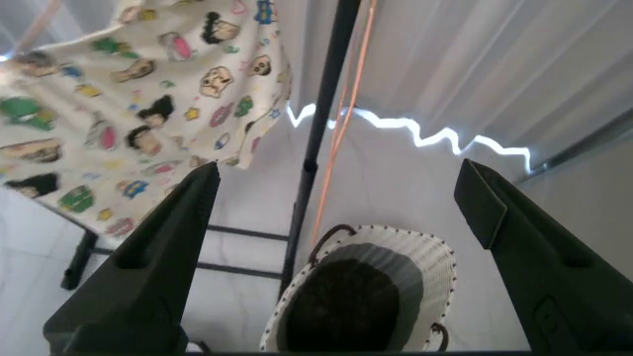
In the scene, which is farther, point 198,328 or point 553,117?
point 553,117

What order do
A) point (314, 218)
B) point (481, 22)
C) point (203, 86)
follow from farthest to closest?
point (314, 218) → point (481, 22) → point (203, 86)

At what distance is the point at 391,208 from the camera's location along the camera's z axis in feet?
4.398

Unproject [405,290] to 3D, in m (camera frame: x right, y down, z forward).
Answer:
(0.288, 0.354, 1.018)

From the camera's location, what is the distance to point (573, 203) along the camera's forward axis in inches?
44.40

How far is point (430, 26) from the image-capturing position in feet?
3.482

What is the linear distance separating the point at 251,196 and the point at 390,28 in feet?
2.616

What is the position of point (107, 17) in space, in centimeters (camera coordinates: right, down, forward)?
(-78.4, -61.3, 119.6)

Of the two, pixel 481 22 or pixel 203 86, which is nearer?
pixel 203 86

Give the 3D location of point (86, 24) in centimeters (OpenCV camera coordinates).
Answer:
(-91.5, -62.3, 126.8)

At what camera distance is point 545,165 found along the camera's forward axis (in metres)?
1.389

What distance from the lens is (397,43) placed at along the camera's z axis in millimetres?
1141

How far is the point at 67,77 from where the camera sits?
0.346m

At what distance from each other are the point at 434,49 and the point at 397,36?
14.9 cm

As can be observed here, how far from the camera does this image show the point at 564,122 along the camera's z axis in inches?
52.47

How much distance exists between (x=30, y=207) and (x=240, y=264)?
79.5cm

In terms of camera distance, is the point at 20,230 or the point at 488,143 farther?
the point at 488,143

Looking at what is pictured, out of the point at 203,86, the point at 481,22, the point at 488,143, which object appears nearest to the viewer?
the point at 203,86

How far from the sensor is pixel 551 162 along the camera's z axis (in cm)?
137.1

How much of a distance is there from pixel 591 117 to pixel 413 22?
2.784 feet

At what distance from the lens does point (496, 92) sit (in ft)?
4.116

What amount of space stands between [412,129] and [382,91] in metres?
0.262

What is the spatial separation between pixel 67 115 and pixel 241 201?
90.7 centimetres
